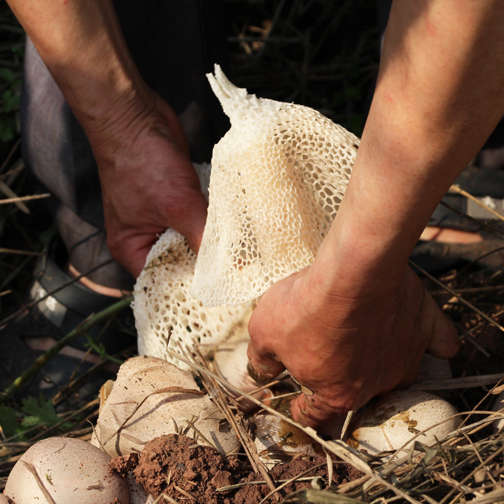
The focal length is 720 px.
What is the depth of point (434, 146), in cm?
26.3
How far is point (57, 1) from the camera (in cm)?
37.4
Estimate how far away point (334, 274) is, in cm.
29.0
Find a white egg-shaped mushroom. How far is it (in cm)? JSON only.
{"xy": [157, 409], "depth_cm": 33.1}
